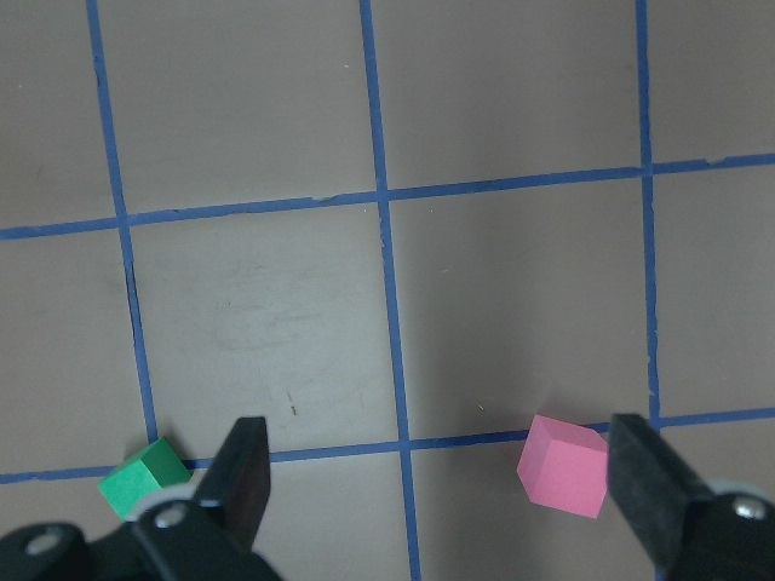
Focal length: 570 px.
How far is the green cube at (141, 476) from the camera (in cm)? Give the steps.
Actual span ≈ 3.5 cm
Opposite edges: (130, 458), (151, 492)
Span in pixels = √((151 - 130)² + (492 - 458)²) = 40 px
Distance from the camera = focal length × actual span / span in pixels = 570 × 3.5 / 40 = 49.9 cm
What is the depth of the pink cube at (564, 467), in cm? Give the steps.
Actual span ≈ 7.5 cm
Opposite edges: (554, 507), (576, 425)
Span in pixels = √((576 - 554)² + (507 - 425)²) = 85 px
Distance from the camera = focal length × actual span / span in pixels = 570 × 7.5 / 85 = 50.3 cm
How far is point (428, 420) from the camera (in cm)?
53.2
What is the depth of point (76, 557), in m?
0.09
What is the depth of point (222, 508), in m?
0.11
